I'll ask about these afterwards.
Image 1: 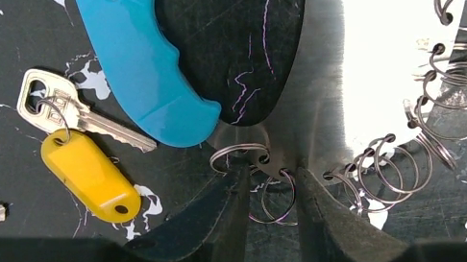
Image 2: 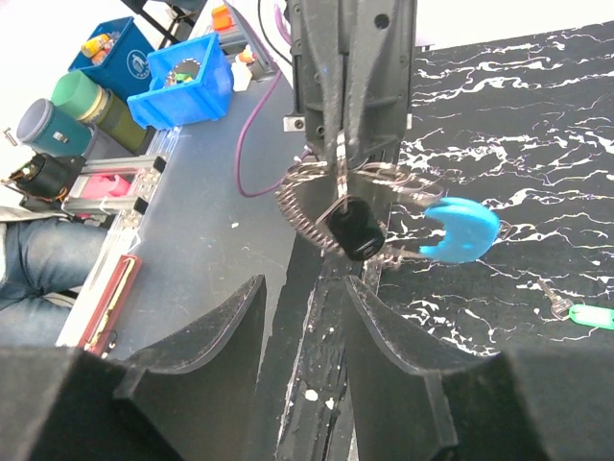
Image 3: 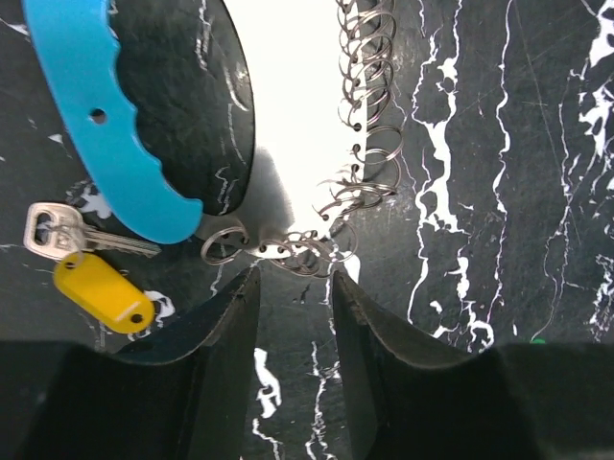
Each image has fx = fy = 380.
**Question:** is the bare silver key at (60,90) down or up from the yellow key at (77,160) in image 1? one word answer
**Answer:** up

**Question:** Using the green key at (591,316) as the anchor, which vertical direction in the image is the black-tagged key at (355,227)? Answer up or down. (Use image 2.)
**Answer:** up

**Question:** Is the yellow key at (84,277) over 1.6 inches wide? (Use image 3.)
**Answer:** No

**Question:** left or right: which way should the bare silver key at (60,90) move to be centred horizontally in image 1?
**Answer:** right

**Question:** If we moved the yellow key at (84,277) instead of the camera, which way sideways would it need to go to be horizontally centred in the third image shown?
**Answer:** right

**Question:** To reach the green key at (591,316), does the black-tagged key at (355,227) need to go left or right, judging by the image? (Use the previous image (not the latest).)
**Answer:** right

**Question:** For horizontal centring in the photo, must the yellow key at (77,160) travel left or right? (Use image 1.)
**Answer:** right

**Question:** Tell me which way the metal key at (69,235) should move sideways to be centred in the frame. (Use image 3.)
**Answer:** right

